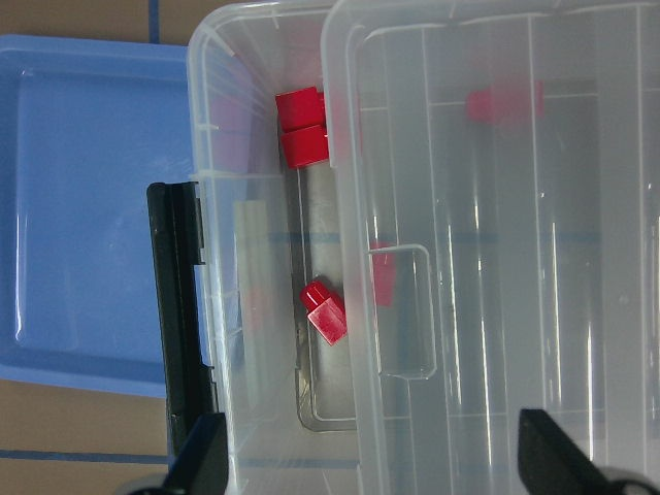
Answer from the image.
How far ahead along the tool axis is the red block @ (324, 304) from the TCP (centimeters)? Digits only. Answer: 27.9
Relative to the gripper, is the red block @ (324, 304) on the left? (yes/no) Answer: Yes
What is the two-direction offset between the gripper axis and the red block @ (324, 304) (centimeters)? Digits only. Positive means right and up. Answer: [-2.2, -2.5]
